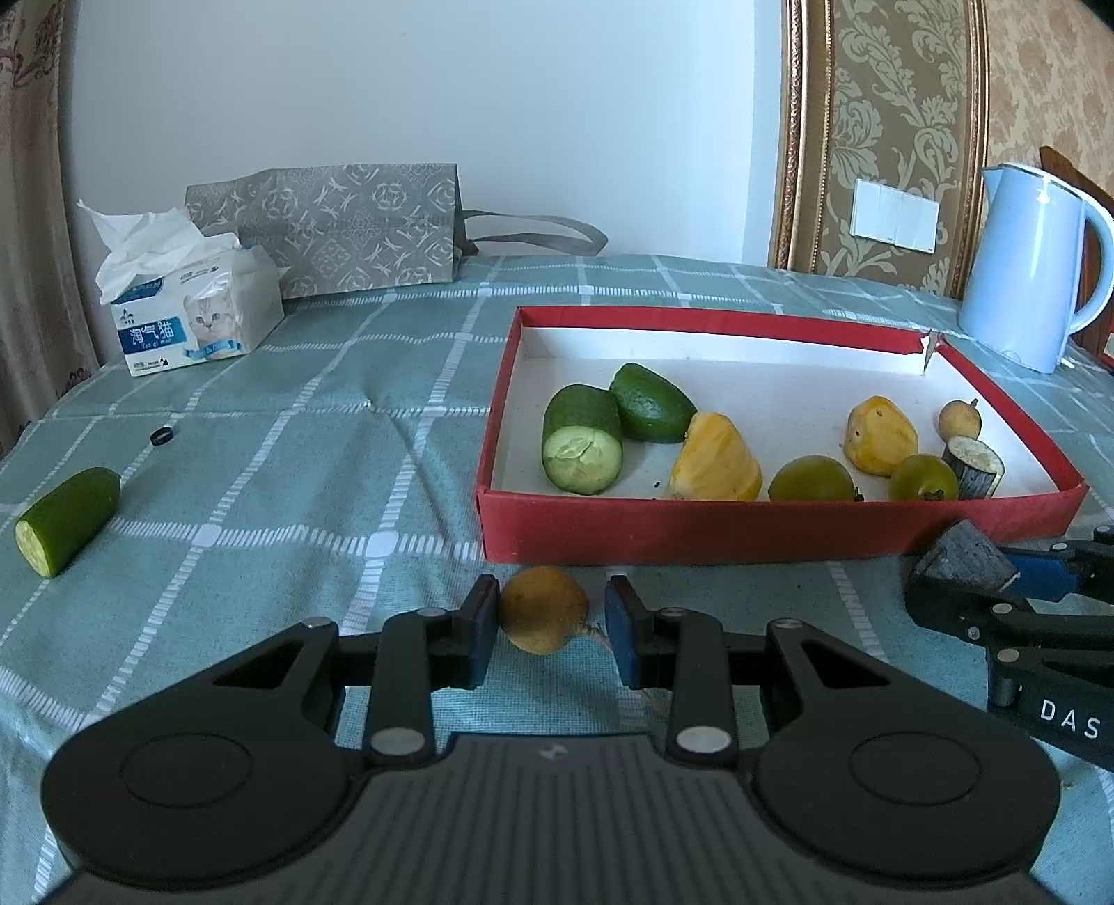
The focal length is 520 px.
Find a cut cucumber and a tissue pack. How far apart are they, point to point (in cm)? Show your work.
Cut cucumber: pixel (582, 431), depth ≈ 20.6 cm
Tissue pack: pixel (218, 306), depth ≈ 32.7 cm
Offset across the image ≈ 28.9 cm
Depth offset = 32.7 - 20.6 = 12.1 cm
Straight-line distance = sqrt(offset across the image^2 + depth offset^2) = sqrt(28.9^2 + 12.1^2) = 31.3 cm
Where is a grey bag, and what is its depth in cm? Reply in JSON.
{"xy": [354, 227], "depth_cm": 43.3}
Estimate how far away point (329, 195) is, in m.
0.412
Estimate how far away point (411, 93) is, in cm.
60.1
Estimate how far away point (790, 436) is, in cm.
25.8
